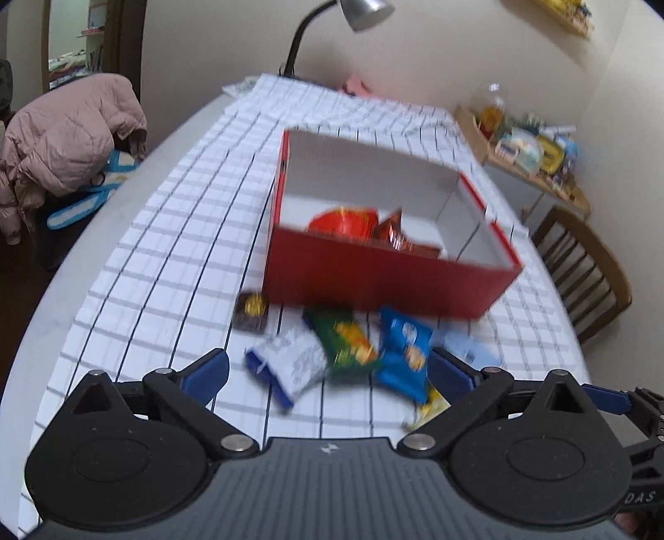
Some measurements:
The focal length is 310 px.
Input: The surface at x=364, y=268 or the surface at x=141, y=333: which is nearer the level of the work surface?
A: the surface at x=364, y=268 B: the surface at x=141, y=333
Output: B
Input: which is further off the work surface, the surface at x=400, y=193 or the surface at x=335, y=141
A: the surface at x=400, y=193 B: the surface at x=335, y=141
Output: B
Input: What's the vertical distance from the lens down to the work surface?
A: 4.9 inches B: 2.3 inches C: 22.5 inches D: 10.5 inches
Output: D
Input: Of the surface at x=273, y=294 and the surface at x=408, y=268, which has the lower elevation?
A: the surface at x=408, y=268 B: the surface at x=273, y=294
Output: B
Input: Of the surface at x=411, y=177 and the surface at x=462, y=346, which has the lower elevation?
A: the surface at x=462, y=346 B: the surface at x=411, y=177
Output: A
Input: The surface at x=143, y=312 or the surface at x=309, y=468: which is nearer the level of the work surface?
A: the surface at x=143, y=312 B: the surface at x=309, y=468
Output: A
